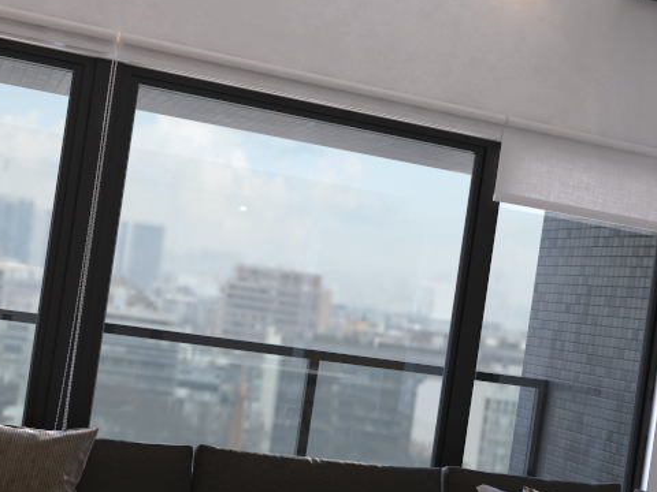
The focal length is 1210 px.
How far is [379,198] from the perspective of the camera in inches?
200

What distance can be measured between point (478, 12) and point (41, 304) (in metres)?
2.13

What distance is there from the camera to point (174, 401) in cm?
481

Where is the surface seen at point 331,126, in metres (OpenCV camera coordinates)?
(0.02, -0.49, 5.01)

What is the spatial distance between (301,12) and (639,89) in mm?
1565

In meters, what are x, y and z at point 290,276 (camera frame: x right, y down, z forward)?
(-0.15, 0.13, 4.95)

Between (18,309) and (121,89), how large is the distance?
92 centimetres

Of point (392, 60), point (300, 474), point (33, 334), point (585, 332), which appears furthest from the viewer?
point (585, 332)

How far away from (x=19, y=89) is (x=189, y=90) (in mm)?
630

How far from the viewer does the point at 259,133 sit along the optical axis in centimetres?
493

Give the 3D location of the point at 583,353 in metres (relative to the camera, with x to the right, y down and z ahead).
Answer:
(1.14, 0.48, 5.34)

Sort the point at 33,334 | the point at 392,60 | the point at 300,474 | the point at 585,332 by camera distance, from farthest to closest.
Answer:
the point at 585,332 → the point at 392,60 → the point at 33,334 → the point at 300,474

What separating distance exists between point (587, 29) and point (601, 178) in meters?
0.65

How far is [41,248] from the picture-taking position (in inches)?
184

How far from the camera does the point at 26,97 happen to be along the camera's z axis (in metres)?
4.66

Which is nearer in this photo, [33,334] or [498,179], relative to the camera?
[33,334]

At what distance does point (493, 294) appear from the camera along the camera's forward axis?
17.1ft

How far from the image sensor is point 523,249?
17.3ft

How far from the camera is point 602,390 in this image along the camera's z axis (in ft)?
17.6

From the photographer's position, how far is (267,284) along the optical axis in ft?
16.2

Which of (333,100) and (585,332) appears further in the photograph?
(585,332)

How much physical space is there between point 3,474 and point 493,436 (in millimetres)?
2202
